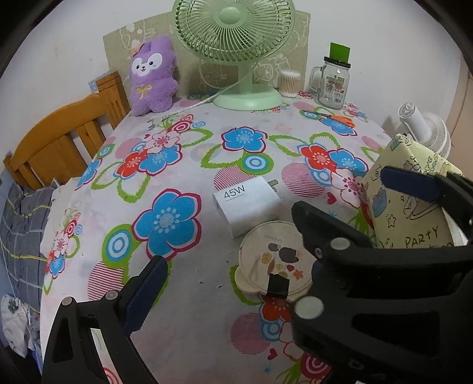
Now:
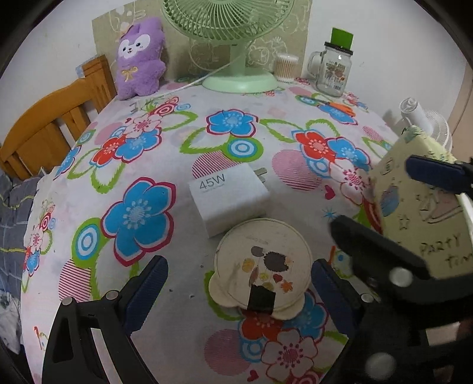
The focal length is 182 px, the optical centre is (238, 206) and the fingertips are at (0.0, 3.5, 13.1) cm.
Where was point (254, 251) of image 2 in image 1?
[271, 247]
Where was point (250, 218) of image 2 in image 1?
[267, 221]
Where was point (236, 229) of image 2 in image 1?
[255, 230]
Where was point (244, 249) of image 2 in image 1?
[262, 246]
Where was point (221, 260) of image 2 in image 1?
[244, 255]
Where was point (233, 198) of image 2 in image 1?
[251, 205]
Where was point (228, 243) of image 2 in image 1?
[249, 241]
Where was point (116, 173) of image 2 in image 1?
[143, 184]
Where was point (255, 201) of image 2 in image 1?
[270, 207]
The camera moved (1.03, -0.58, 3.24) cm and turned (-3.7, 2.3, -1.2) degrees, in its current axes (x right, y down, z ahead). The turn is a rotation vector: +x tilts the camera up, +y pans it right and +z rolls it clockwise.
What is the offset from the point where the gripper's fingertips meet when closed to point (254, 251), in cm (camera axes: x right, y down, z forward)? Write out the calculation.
Same point in image 1: (271, 247)
Lens distortion: small
With the camera's turn undone = (271, 247) rotated by (3.7, -2.3, 1.2) degrees = (262, 235)
Shift in y = 235 - 251 = -16 px
Pixels from centre = 235 - 206 = 29 px
Depth = (focal length × move down - pixels from centre × move ahead) / shift = (182 × (-0.58) - 29 × 3.24) / (-16) = (-105.56 - 93.96) / (-16) = -199.52 / (-16) = 12.5 cm
Right of the camera = (x - centre x) × depth / focal length = (254 - 238) × 12.5 / 182 = 1.1 cm
Down from the camera = (y - centre y) × depth / focal length = (251 - 206) × 12.5 / 182 = 3.1 cm
Offset = (right, down, depth) - fingertips = (1.1, 3.1, 12.5) - (0.0, 3.5, 13.1) = (1.1, -0.4, -0.6) cm
Between the fingers? yes
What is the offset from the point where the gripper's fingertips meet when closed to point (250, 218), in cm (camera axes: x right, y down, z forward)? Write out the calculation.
Same point in image 1: (267, 221)
Lens distortion: small
With the camera's turn undone = (267, 221) rotated by (3.7, -2.3, 1.2) degrees = (259, 210)
Shift in x = 259 - 250 = 9 px, too small to triangulate
Depth ≈ 14.8 cm
Right of the camera = (x - centre x) × depth / focal length = (250 - 238) × 14.8 / 182 = 1.0 cm
Down from the camera = (y - centre y) × depth / focal length = (218 - 206) × 14.8 / 182 = 1.0 cm
Offset = (right, down, depth) - fingertips = (1.0, 1.0, 14.8) - (0.0, 3.5, 13.1) = (1.0, -2.5, 1.7) cm
Between the fingers? no
